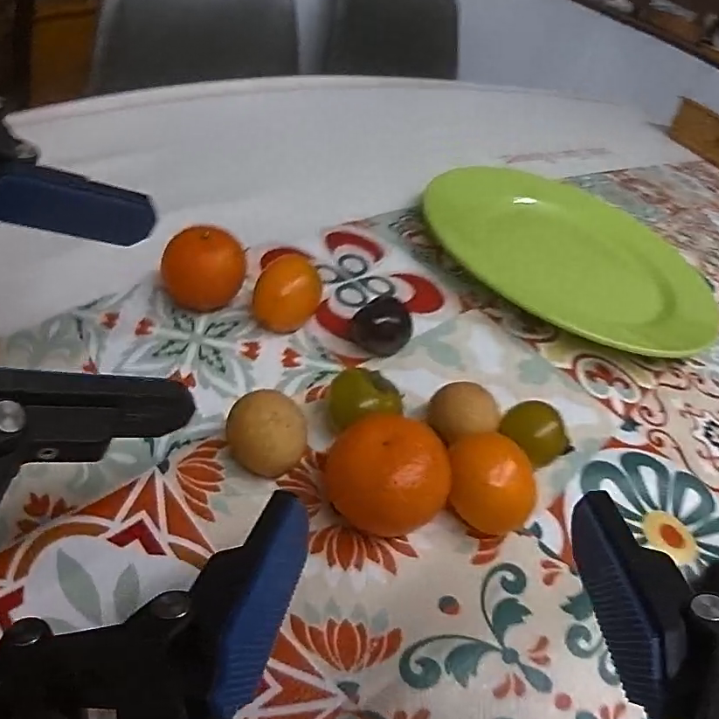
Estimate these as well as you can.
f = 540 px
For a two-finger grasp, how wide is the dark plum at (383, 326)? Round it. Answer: 3 centimeters
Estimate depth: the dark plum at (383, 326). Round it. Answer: 23 centimeters
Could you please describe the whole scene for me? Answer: Several round fruits in orange, tan, green and dark colours sit on a colourful floral-patterned cloth, with a green plate to their right. The cloth partly covers a white table, and grey chairs stand behind it. Black and blue gripper fingers reach in from the bottom and left of the view.
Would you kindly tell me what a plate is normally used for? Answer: A plate is normally used for holding or serving food.
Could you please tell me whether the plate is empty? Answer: Yes, the plate has nothing on it.
